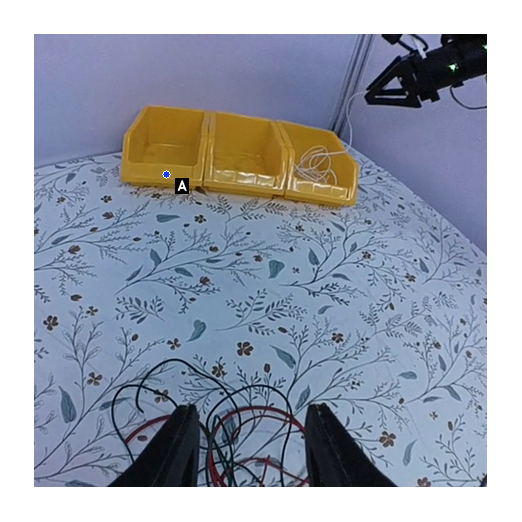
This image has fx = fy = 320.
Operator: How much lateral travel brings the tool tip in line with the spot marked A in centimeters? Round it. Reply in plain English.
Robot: The lateral shift required before the jaws line up with the spot marked A is 12 centimeters to the left.
